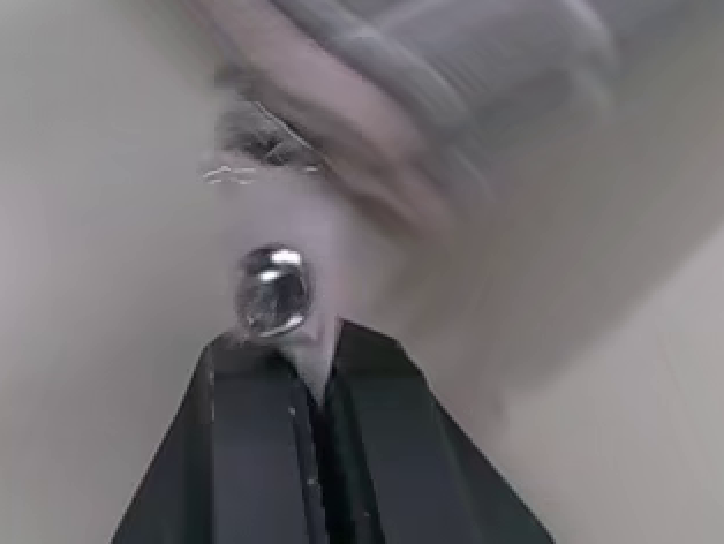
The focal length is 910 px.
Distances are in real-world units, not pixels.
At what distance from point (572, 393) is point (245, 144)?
48mm

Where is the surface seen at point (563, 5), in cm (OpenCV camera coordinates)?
(2.0, -2.7, 9.6)

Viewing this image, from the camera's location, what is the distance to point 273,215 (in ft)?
0.270

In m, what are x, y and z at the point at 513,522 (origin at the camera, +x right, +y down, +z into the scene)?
(0.011, 0.018, 0.067)

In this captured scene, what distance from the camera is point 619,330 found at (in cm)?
11.2

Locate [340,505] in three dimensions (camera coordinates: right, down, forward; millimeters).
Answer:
(-2, 17, 68)

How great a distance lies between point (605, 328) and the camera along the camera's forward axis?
11.2cm

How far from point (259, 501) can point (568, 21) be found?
0.058 meters

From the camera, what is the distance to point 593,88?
9.7 centimetres

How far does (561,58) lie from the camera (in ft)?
0.306

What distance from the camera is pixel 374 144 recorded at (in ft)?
0.283

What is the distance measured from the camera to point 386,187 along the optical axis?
0.290 ft

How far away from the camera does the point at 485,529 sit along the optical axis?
0.066m

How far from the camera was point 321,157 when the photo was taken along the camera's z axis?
8.6 cm

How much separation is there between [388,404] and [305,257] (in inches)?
0.62
